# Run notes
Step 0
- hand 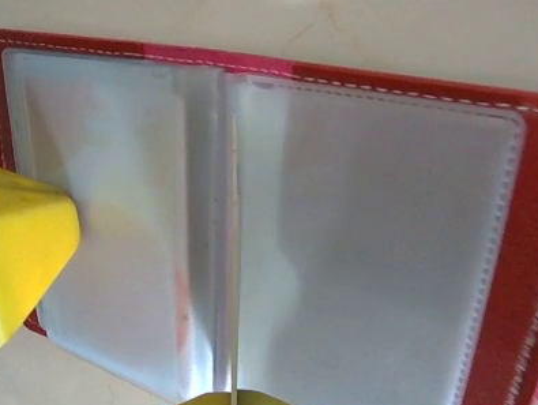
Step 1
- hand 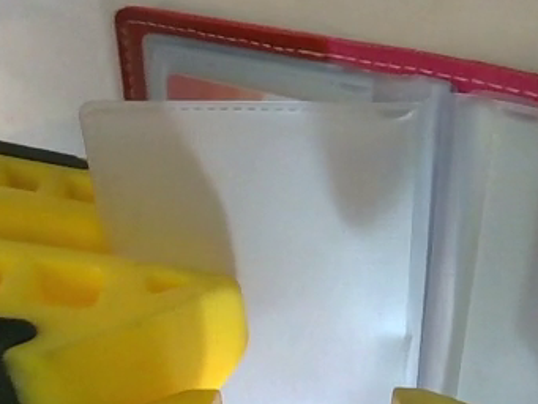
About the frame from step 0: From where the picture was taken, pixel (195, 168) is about 0.125 metres away.
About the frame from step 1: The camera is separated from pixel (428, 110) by 0.093 metres.
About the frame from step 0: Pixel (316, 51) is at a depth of 0.112 metres.
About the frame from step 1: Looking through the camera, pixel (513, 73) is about 0.089 metres away.
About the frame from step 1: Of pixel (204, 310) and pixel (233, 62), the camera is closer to pixel (204, 310).
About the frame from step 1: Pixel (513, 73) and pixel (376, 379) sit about 0.057 metres from each other.
